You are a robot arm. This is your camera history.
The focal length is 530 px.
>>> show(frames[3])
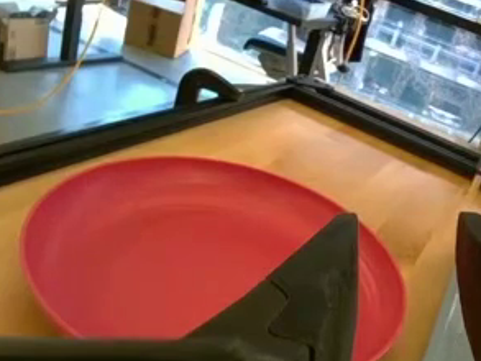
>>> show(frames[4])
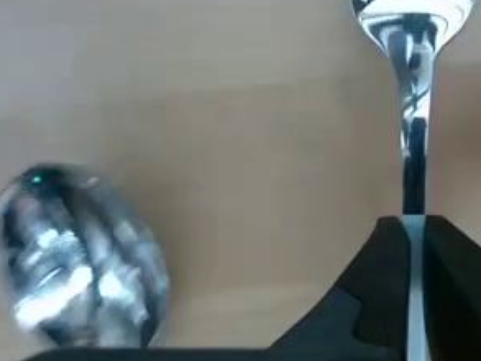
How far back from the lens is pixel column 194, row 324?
0.14 metres
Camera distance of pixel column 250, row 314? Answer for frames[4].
0.13 metres
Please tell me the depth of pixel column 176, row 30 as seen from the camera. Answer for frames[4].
0.12 metres
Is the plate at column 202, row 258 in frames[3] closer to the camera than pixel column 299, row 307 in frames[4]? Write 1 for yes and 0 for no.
0
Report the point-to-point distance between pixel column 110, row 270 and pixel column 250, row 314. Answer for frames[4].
0.03 metres
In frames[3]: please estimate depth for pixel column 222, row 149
0.57 metres
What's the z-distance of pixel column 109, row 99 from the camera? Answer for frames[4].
0.13 metres
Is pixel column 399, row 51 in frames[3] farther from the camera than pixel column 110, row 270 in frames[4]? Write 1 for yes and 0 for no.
1
